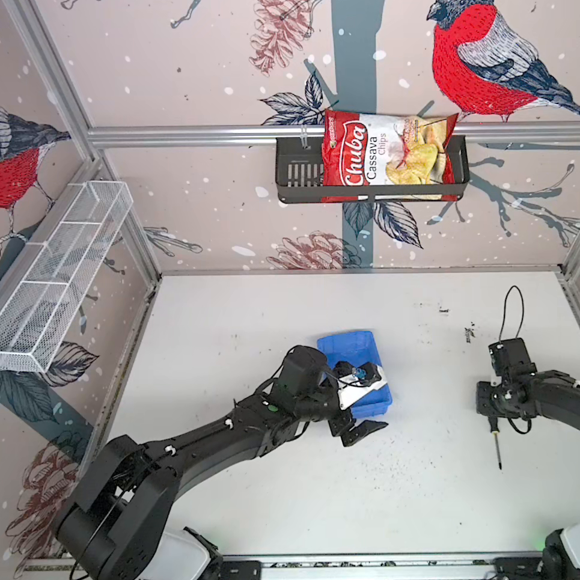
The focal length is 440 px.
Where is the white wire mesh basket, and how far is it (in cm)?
(59, 268), 81.2 cm
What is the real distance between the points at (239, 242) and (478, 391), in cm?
73.0
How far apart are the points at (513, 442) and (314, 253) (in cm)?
69.8
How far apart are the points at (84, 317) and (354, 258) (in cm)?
68.7
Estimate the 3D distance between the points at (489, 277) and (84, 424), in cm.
109.1
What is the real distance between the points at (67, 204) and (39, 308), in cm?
23.4
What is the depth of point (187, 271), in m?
1.289
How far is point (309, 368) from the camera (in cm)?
66.9
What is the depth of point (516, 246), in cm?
122.3
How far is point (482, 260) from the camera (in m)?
1.266
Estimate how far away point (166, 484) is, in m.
0.440
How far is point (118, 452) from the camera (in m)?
0.460
